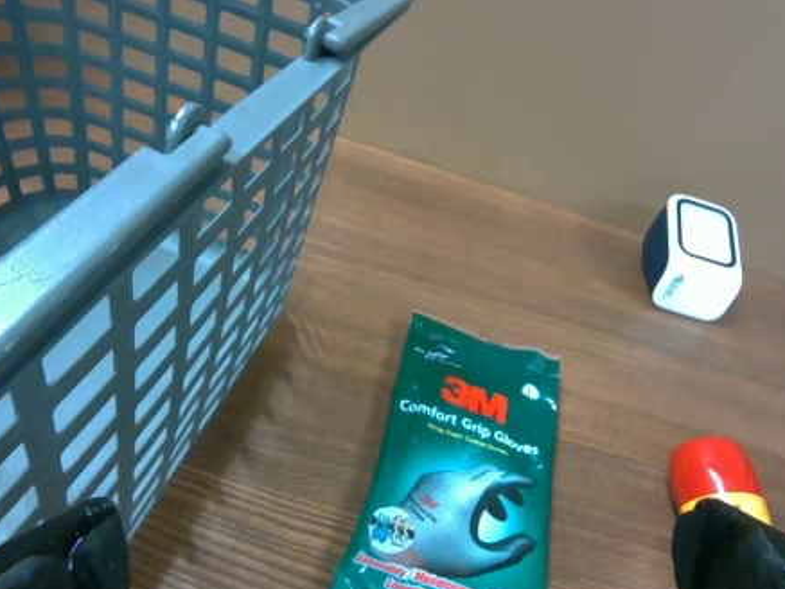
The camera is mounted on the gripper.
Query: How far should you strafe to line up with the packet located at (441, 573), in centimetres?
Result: I'd say 1.9 cm to the right.
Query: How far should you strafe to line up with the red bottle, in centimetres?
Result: I'd say 22.4 cm to the right.
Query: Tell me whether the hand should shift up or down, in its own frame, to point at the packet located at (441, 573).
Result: Move the gripper down.
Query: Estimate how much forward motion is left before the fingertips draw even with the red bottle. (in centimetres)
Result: About 27.3 cm.
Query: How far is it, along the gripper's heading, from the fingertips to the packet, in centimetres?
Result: 18.2 cm.
